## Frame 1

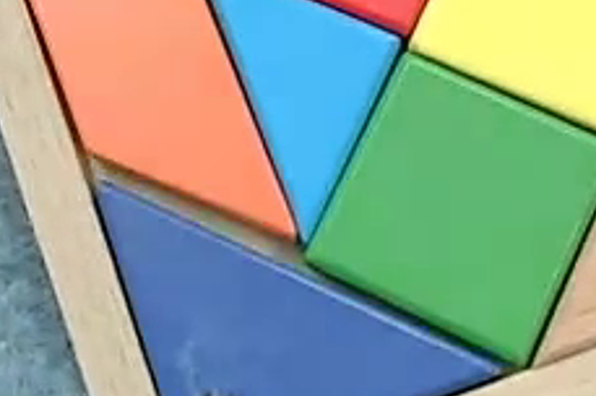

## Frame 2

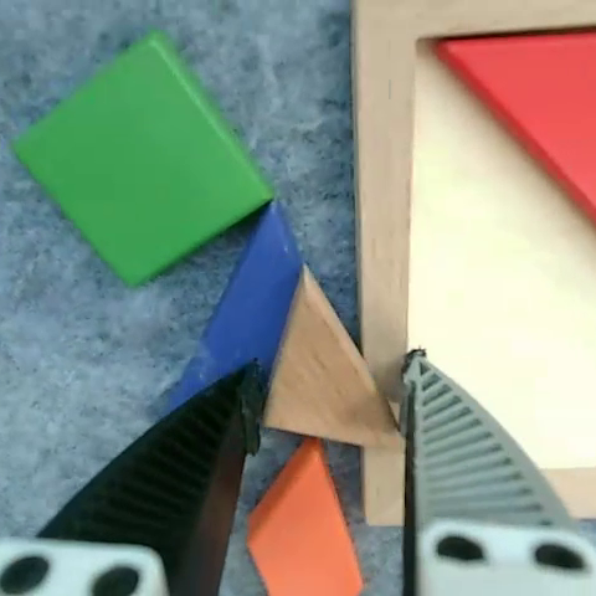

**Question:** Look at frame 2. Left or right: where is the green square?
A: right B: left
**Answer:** B: left

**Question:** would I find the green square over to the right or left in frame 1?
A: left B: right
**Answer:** B: right

